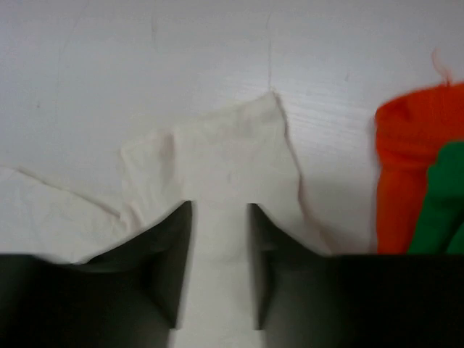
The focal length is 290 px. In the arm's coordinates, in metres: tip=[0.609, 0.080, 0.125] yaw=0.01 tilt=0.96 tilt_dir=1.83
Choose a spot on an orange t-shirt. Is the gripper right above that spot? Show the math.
Orange t-shirt: at (405, 159)
Spot straight below the gripper: (262, 201)
Offset right in the image ≈ 0.101 m
Offset up in the image ≈ 0.030 m
Image right, in the arm's axes = (cos(yaw), sin(yaw)) = (cos(0.01), sin(0.01)) = (1.000, 0.010)
Image up, in the arm's axes = (-sin(yaw), cos(yaw)) = (-0.010, 1.000)
Move = offset right × image right + offset up × image up = 0.101 × (1.000, 0.010) + 0.030 × (-0.010, 1.000) = (0.101, 0.031) m
Goal = tip + move = (0.609, 0.080) + (0.101, 0.031) = (0.710, 0.111) m
Length of the move = √(0.101² + 0.031²) = 0.106 m
Lined up (within 0.02 m)? 0.106 ≥ 0.02, so no
